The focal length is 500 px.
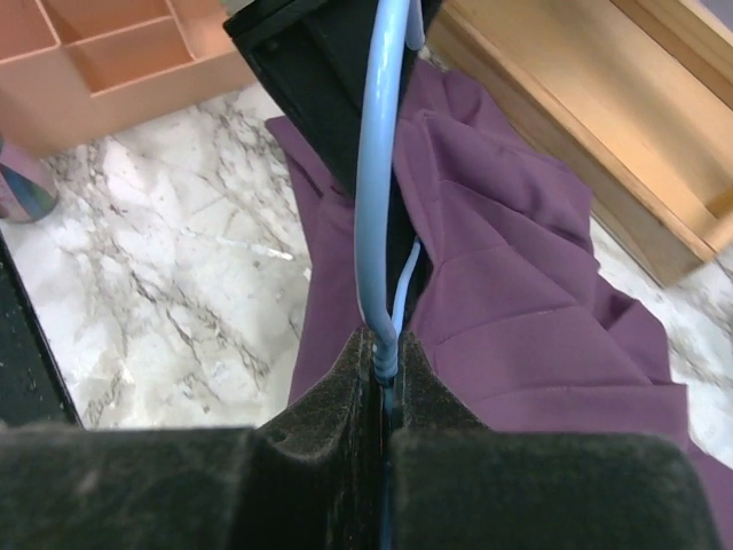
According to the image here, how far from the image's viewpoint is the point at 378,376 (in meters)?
0.11

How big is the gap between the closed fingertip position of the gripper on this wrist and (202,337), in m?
0.25

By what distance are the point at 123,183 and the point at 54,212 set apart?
0.05 meters

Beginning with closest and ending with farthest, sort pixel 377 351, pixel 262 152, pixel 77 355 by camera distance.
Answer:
pixel 377 351 < pixel 77 355 < pixel 262 152

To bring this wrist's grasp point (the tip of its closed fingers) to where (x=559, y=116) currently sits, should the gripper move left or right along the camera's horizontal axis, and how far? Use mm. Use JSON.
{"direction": "right", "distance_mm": 152}

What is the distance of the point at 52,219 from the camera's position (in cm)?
38.9

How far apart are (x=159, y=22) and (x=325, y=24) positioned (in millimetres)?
289

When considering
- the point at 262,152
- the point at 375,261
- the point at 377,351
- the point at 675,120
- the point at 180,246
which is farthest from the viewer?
the point at 675,120

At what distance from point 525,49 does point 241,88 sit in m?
0.28

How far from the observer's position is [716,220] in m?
0.40

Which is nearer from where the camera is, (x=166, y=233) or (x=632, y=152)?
(x=166, y=233)

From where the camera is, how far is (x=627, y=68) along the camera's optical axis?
0.49m

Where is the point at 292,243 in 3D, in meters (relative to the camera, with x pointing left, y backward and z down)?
(0.057, -0.394, -0.024)

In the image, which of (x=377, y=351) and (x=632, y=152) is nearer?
(x=377, y=351)

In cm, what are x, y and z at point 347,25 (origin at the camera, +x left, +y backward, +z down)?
(0.6, -16.8, -8.4)

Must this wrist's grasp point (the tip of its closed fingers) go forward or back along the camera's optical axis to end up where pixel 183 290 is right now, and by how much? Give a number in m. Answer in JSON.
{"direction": "forward", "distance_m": 0.225}

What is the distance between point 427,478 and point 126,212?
16.28 inches

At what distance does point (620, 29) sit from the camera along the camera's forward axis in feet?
1.68

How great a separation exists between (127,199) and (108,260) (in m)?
0.05

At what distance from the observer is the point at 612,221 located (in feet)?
1.34

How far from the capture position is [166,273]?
1.241ft

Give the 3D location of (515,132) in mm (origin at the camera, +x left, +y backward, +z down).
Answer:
(-135, -437, -128)

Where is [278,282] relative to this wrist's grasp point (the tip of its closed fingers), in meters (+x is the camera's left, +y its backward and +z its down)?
(0.072, -0.232, -0.014)

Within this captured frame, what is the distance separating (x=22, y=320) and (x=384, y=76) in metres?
0.37

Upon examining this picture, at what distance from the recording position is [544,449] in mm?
32

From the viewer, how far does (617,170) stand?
1.243ft

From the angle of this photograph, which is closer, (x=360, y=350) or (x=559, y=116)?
(x=360, y=350)
